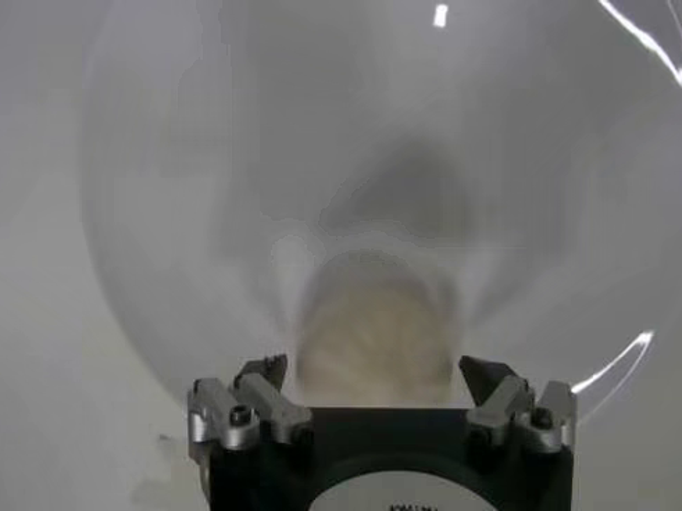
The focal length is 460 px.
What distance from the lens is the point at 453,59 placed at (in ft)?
0.788

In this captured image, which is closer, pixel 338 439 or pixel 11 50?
pixel 338 439

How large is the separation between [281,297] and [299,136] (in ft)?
0.284

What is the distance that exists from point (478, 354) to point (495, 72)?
0.155m

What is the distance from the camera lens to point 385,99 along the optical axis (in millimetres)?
242

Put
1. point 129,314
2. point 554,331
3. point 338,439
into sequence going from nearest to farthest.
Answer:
point 338,439 → point 129,314 → point 554,331

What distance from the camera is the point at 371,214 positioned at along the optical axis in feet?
0.810

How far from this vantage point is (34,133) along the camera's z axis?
0.244m

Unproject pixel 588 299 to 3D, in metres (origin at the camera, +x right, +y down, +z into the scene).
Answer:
(0.142, 0.025, 0.256)

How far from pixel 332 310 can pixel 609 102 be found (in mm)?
189

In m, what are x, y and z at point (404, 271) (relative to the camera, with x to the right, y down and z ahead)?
(0.035, 0.009, 0.250)

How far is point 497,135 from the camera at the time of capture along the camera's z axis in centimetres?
24.6

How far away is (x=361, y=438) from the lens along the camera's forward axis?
0.491 ft

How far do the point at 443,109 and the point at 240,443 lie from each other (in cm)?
19.1

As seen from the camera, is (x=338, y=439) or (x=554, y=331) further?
(x=554, y=331)

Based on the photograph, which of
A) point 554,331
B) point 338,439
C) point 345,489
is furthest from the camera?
point 554,331

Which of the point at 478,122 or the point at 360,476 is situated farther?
the point at 478,122

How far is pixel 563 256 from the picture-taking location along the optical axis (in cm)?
25.4

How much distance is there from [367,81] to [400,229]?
81 millimetres

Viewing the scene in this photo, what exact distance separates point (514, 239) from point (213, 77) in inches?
7.18

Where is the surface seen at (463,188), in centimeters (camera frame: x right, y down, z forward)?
(6.7, -3.7, 24.8)

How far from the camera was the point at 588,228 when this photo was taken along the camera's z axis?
25.2cm

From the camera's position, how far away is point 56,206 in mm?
247
